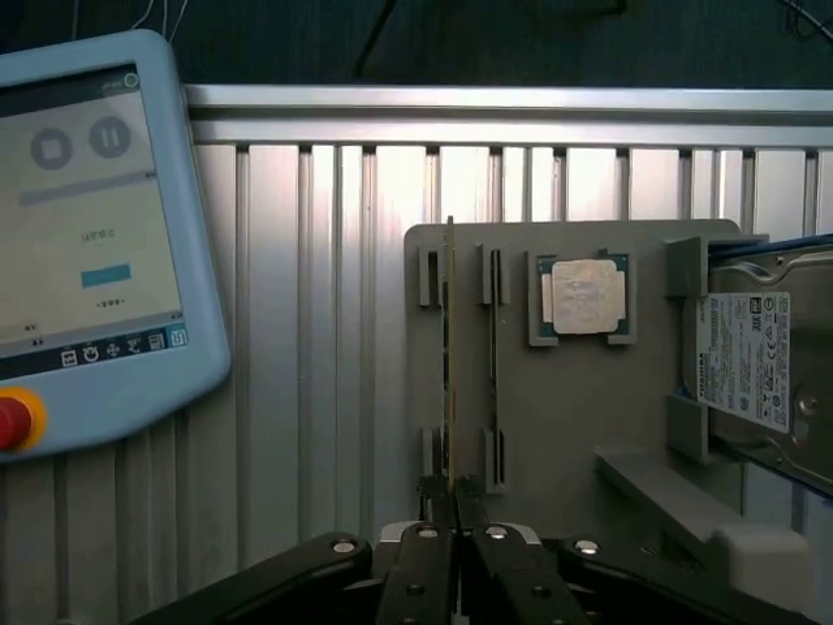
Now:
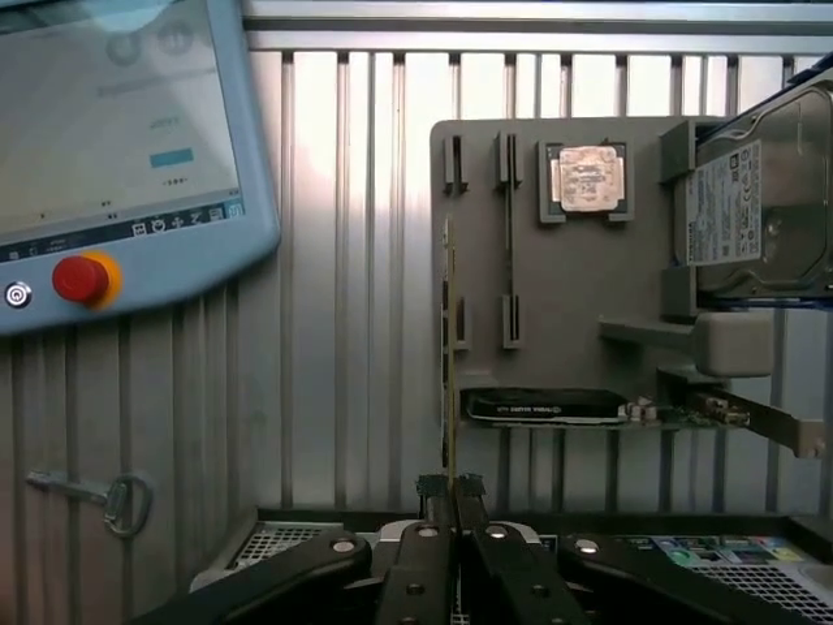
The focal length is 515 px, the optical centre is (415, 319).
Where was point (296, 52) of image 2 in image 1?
[251, 145]
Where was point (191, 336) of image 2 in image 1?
[136, 469]
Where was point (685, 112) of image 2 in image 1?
[694, 213]
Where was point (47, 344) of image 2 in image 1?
out of view
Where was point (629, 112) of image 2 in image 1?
[631, 212]
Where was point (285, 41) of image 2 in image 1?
[239, 132]
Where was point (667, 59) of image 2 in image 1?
[674, 152]
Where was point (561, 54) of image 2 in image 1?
[554, 146]
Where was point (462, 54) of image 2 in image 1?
[441, 146]
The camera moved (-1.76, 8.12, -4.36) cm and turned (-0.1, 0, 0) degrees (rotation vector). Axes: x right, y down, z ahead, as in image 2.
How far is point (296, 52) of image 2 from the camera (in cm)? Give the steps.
Same point in image 1: (251, 145)
Lens distortion: small
Corrected for the turn = (251, 145) rotated by (0.1, 0, 0) degrees = (251, 144)
Parallax in y = 144 - 52 = 92 px
Pixels from centre = 144 - 319 = -175 px
Depth = (focal length · move down - pixels from centre · move ahead) / parallax = (515 · 8.12 - (-175) · (-4.36)) / 92 = (4181.8 - 763) / 92 = 3418.8 / 92 = 37.2 cm
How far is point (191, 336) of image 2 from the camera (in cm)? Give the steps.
Same point in image 1: (136, 469)
Lens distortion: small
Corrected for the turn = (136, 469) rotated by (0.1, 0, 0) degrees = (136, 468)
Parallax in y = 468 - 336 = 132 px
Pixels from centre = 468 - 319 = 149 px
Depth = (focal length · move down - pixels from centre · move ahead) / parallax = (515 · 8.12 - 149 · (-4.36)) / 132 = (4181.8 - (-649.64)) / 132 = 4831.44 / 132 = 36.6 cm
